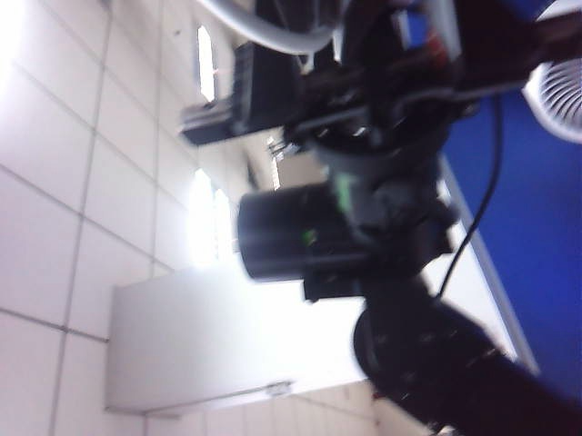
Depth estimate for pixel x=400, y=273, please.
Approximately 0.8 ft

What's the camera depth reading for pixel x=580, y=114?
Approximately 1.9 ft

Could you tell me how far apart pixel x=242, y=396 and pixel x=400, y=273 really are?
Approximately 5.4 ft

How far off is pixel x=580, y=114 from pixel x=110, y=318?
Approximately 6.4 ft

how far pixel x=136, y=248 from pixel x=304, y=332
Approximately 3.5 ft

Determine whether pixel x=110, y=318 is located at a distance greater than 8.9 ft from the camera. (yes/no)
No

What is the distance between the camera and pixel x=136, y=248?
Approximately 7.4 ft

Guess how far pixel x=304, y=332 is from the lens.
Approximately 5.6 ft

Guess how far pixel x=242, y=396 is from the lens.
Approximately 5.7 ft

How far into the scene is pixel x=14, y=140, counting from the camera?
Approximately 5.6 ft

